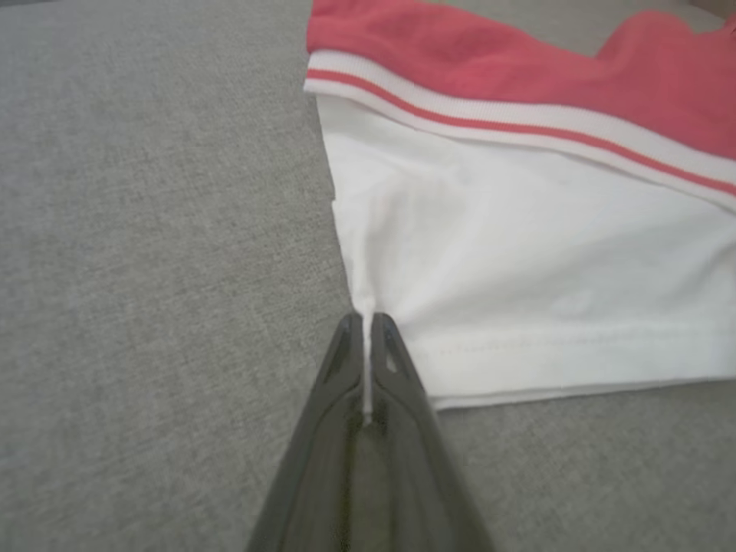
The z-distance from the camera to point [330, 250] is 11.2cm.
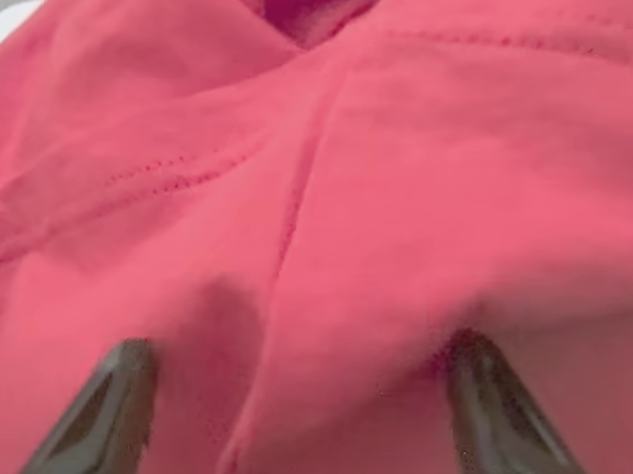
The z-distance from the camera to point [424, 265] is 8.9cm.
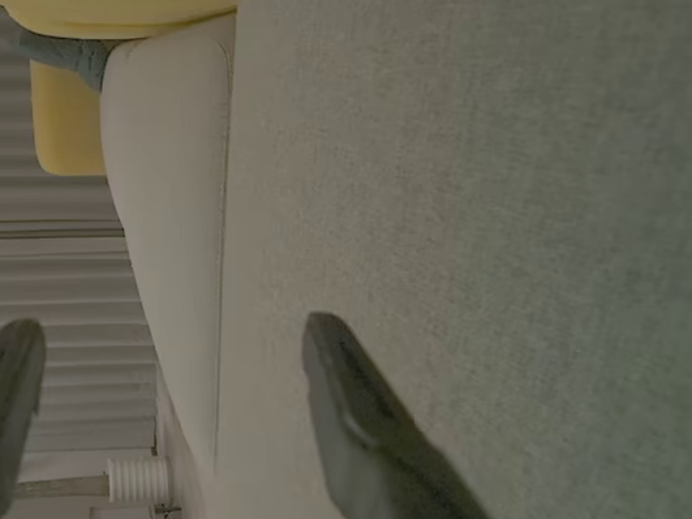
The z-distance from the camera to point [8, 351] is 8.5cm.
